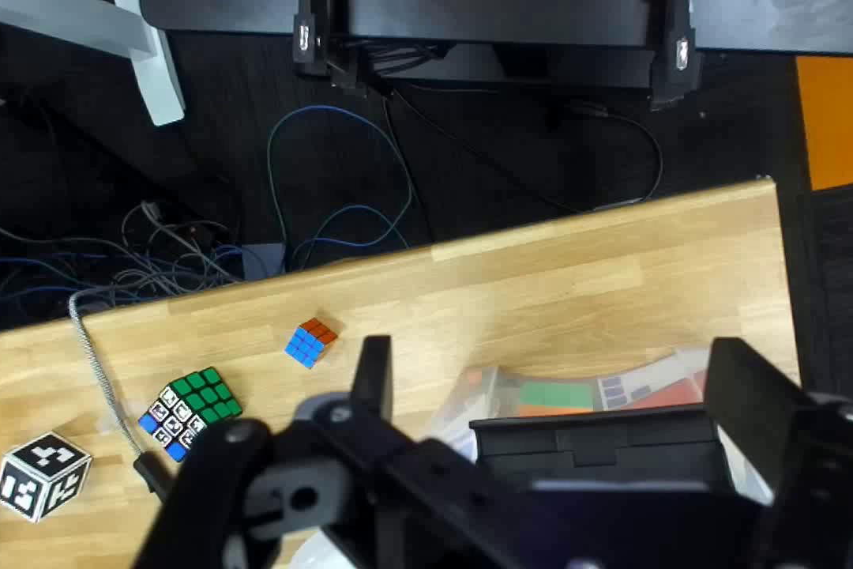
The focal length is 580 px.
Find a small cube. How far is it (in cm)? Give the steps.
Position in the image: (310, 344)
Endpoints: (295, 359), (324, 323)
Size in pixels = √((324 - 295)² + (359 - 323)²) = 46 px
Actual size ≈ 4.1 cm
Depth = focal length × actual size / size in pixels = 580 × 4.1 / 46 = 51.7 cm
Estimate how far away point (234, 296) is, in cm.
54.7
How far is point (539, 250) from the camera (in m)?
0.486
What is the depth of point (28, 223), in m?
1.416
